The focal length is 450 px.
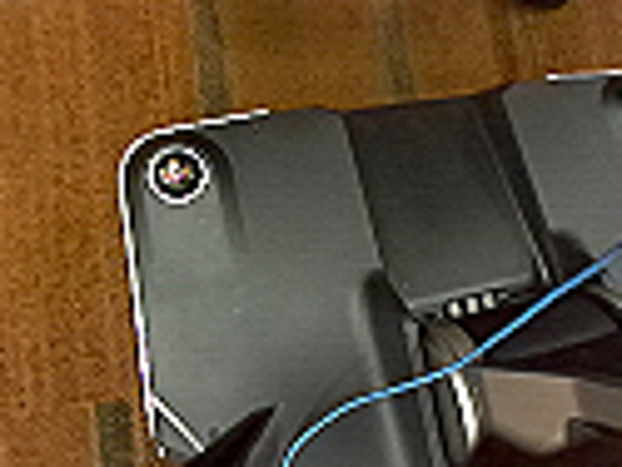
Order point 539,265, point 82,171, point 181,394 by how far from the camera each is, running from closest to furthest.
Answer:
point 181,394, point 539,265, point 82,171

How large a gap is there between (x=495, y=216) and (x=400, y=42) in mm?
460

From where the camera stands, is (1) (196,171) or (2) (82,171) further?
(2) (82,171)

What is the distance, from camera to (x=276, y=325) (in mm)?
415

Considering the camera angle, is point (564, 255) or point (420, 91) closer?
point (564, 255)

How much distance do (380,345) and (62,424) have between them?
0.502 m

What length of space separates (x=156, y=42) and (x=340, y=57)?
30.0cm

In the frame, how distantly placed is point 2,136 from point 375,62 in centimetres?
59.3

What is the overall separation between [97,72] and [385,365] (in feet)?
2.053

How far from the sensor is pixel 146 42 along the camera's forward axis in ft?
2.416

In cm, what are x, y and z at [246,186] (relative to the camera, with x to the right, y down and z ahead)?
(-6.2, -4.6, 44.6)

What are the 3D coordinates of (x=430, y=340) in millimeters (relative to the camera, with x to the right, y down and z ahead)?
(99, 89, 368)

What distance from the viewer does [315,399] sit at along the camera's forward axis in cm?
39.9

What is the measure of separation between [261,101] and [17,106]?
13.99 inches

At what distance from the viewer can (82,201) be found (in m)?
0.692

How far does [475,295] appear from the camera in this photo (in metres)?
0.457

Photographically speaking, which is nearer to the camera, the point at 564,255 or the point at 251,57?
the point at 564,255

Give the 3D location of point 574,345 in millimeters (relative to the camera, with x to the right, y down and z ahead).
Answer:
(191, 81, 314)

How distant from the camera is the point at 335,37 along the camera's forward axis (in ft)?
2.579

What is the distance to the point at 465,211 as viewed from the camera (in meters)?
0.483

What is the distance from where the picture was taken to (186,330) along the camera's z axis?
1.352 ft

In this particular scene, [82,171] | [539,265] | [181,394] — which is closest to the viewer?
[181,394]

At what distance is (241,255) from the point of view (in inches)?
16.93
